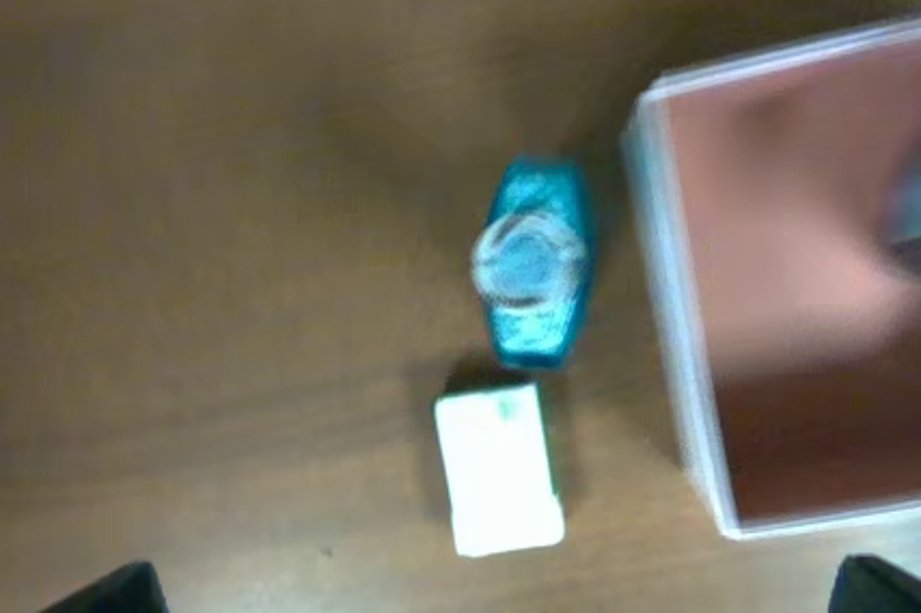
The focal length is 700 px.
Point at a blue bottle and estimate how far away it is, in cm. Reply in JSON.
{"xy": [531, 266], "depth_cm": 21.3}
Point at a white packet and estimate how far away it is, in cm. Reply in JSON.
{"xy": [501, 471], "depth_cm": 37.1}
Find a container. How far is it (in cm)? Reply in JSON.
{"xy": [680, 316], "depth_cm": 29.3}
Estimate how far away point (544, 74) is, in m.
0.37
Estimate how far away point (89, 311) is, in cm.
41.1
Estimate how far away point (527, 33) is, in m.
0.37
